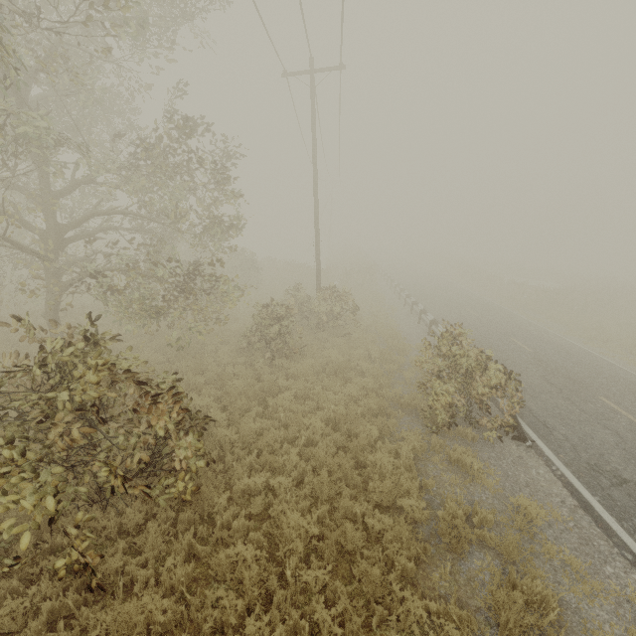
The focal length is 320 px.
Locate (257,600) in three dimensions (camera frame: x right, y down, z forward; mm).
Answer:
(-902, 4240, 4770)

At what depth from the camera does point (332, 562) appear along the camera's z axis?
516 cm

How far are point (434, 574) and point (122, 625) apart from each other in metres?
4.48

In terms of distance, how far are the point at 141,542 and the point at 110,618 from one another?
1289 mm

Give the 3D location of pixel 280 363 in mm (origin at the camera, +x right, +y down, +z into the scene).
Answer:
(-1355, 1644, 11562)

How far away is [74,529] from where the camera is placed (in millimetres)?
4609

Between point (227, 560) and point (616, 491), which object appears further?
point (616, 491)

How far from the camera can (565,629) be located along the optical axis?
4.54m

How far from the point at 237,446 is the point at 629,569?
7799 mm

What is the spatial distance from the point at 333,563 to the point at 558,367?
12621 millimetres

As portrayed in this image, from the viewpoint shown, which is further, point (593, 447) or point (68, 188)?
point (68, 188)

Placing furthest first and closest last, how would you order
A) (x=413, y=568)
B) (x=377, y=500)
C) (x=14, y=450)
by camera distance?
(x=377, y=500) → (x=413, y=568) → (x=14, y=450)

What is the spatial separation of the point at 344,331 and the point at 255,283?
39.8 feet

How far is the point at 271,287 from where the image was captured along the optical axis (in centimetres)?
2403

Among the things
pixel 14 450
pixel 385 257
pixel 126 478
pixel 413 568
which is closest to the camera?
pixel 14 450

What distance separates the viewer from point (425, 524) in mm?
6043

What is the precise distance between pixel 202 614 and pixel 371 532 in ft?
9.68

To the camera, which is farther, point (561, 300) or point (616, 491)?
point (561, 300)

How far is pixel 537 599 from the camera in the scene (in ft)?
15.8

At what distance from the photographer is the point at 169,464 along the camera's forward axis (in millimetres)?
6129

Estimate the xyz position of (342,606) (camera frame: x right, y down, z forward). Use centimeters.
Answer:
(34, 404, 445)

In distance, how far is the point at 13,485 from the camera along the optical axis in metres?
3.79

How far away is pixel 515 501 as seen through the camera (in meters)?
6.06
